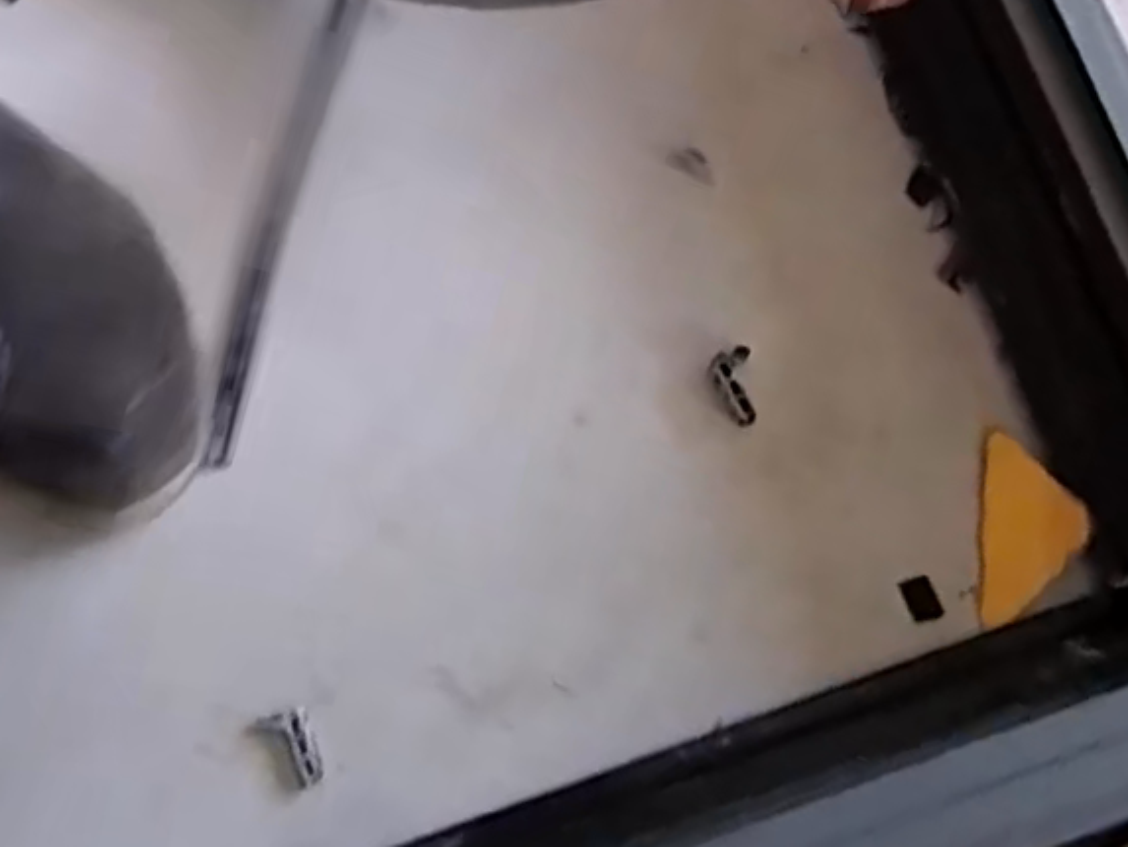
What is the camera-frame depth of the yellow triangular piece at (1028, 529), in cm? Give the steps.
Edge pixels: (999, 429), (999, 626)
Real size across the view ≈ 7.6 cm
Size in the image = 626 − 429 = 197 px
Focal length ≈ 1130 px
Distance from the camera = focal length × real size / size in the image = 1130 × 7.6 / 197 = 43.6 cm
